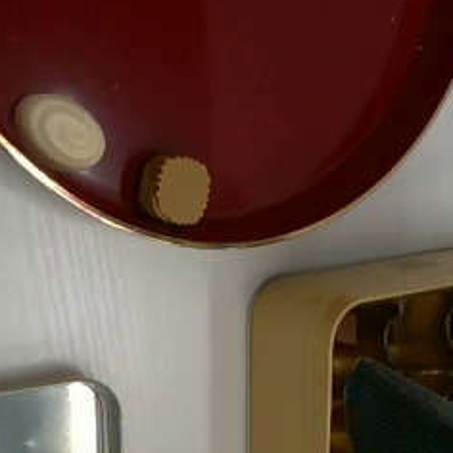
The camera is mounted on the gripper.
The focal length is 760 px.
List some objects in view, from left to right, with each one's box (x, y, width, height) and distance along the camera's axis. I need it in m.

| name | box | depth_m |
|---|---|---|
| white chocolate | [15, 94, 91, 77] | 0.292 |
| light brown chocolate | [140, 155, 71, 71] | 0.314 |

